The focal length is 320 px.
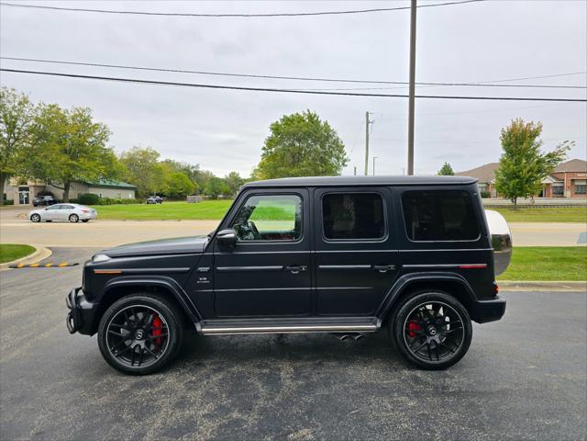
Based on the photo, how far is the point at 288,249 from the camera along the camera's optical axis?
3.20m

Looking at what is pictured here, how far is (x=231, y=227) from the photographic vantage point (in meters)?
3.28

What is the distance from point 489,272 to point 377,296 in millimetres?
1161

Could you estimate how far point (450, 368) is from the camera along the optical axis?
3.27 metres

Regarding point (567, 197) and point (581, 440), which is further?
point (567, 197)

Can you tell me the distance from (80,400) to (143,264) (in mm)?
1249

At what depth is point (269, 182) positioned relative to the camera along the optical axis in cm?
340

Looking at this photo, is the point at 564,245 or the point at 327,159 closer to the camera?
the point at 564,245

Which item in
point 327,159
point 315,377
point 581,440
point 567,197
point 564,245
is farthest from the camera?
point 567,197

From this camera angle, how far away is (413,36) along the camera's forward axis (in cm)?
980

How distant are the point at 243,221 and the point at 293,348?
63.1 inches

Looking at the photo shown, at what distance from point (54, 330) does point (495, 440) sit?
5.08 meters

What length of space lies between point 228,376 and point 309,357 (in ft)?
2.89

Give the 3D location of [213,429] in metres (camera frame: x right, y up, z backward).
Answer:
(-0.61, -1.58, -2.43)

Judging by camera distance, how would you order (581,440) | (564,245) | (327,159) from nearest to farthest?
(581,440)
(564,245)
(327,159)

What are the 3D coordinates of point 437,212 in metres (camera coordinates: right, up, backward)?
(1.47, 0.08, -3.27)

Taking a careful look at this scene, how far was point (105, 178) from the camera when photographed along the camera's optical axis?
5716cm

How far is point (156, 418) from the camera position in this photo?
2.55m

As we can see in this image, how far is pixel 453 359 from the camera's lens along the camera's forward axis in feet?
10.6

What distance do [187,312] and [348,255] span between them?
5.57ft

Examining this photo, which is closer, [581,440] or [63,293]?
[581,440]

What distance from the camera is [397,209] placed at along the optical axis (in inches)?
128

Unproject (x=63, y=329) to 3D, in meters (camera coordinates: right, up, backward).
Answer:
(-3.11, -1.47, -4.35)
